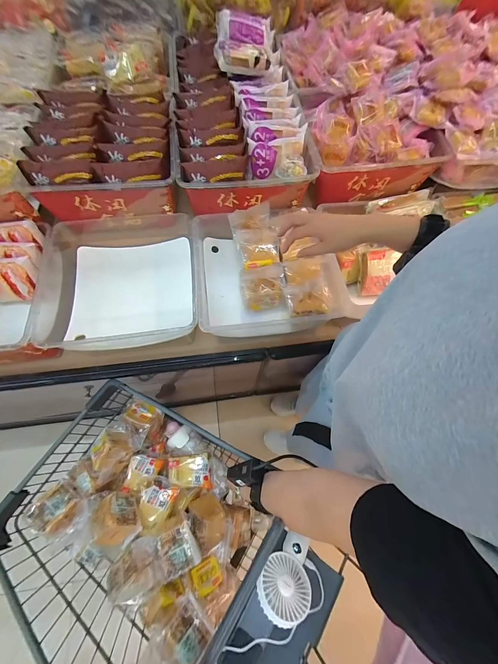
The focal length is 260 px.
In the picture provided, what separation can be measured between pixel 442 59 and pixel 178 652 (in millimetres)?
1430

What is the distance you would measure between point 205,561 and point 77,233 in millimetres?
800

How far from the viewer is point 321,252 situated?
424mm

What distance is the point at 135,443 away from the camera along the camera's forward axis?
0.658 meters

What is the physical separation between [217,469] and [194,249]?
0.568 metres

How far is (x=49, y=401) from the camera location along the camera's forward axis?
1.071 meters

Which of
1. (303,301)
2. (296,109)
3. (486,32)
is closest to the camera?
(303,301)

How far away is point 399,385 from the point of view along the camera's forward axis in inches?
7.56

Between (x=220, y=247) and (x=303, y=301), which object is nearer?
(x=303, y=301)

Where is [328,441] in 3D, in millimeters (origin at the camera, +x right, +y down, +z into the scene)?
(126, 175, 414)

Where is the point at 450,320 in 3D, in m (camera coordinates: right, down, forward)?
(0.145, -0.009, 0.187)

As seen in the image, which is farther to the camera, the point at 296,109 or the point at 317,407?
the point at 296,109

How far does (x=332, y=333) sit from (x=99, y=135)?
66.1 cm

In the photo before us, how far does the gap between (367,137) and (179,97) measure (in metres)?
0.441

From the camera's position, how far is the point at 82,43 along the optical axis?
68.2 cm

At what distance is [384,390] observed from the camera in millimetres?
202

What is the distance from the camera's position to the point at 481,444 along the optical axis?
0.140 metres

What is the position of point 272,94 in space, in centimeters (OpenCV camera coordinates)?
(5.6, -56.4, 61.8)

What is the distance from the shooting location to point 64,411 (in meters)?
1.121

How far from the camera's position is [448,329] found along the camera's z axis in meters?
0.184

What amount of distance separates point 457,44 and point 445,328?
99.5 cm

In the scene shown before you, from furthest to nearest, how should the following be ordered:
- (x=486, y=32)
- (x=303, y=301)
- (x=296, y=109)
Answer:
(x=486, y=32) > (x=296, y=109) > (x=303, y=301)
